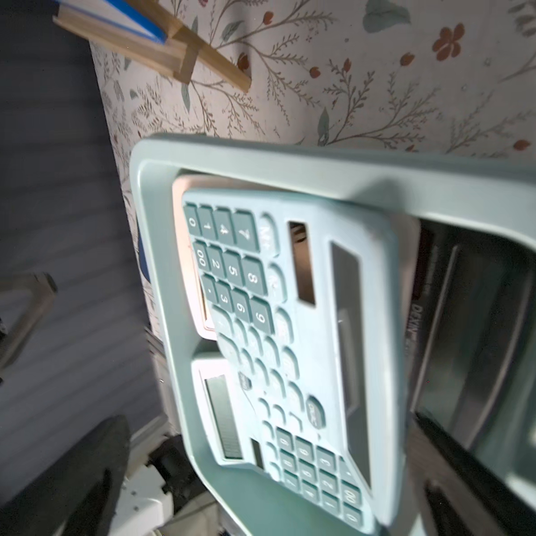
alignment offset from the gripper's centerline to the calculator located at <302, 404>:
1.8 cm right, then 6.0 cm down
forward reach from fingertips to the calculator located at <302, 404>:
6.1 cm
